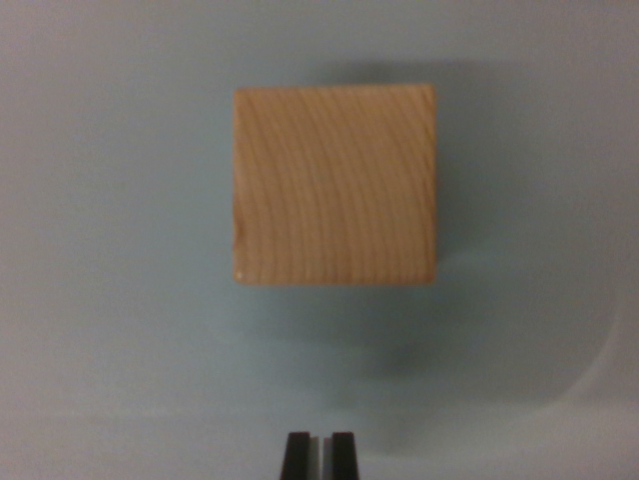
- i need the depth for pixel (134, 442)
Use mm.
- Somewhere near 175 millimetres.
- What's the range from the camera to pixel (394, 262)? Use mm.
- Roughly 131 millimetres.
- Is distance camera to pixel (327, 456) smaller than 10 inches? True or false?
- True
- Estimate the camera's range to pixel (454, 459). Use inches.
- Roughly 6.8 inches from the viewpoint.
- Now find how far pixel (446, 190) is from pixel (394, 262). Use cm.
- I'd say 5.2 centimetres.
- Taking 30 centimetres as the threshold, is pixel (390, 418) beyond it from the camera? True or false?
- False
